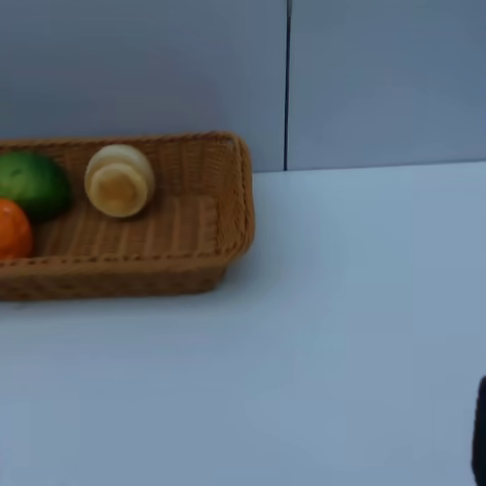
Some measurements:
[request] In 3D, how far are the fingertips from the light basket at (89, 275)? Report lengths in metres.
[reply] 0.411 meters
